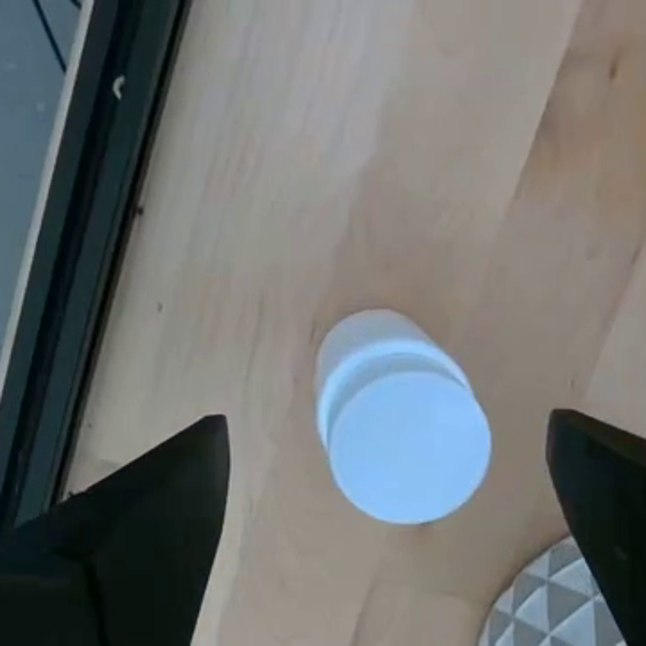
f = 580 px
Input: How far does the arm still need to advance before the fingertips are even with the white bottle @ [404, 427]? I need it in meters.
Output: Roughly 0.011 m.
